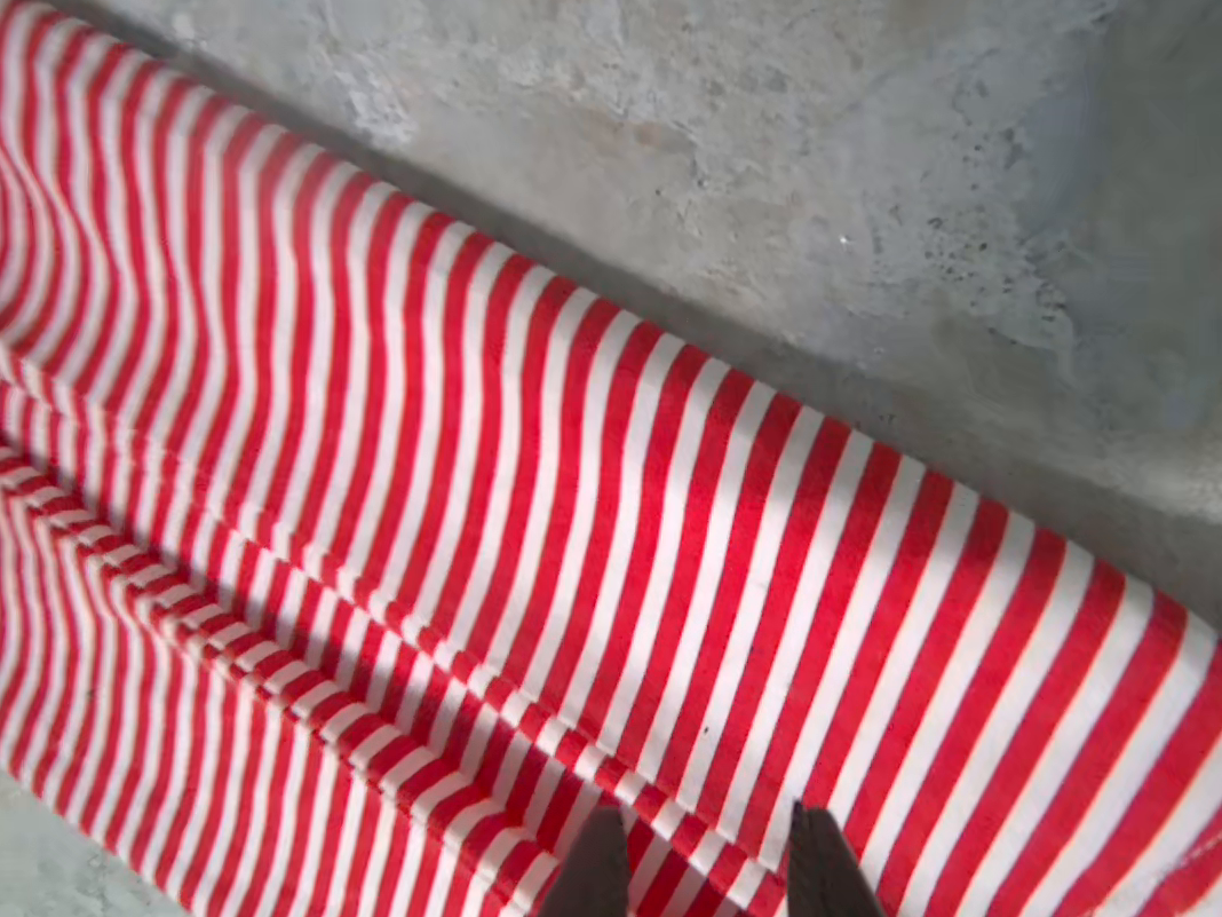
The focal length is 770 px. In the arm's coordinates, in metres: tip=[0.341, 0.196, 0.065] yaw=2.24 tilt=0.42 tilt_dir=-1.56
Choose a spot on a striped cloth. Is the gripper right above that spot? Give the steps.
Striped cloth: pixel (318, 537)
Where the gripper would land: (782, 650)
Gap right in the image ≈ -0.106 m
Gap up in the image ≈ 0.006 m
Image right, in the arm's axes = (cos(yaw), sin(yaw)) = (cos(2.24), sin(2.24)) = (-0.620, 0.784)
Image up, in the arm's axes = (-sin(yaw), cos(yaw)) = (-0.784, -0.620)
Move = gap right × image right + gap up × image up = -0.106 × (-0.620, 0.784) + 0.006 × (-0.784, -0.620) = (0.061, -0.087) m
New position = tip + move = (0.341, 0.196) + (0.061, -0.087) = (0.402, 0.109) m
Length of the move = √(0.061² + (-0.087)²) = 0.106 m
Lined up (within 0.02 m)? 0.106 ≥ 0.02, so no
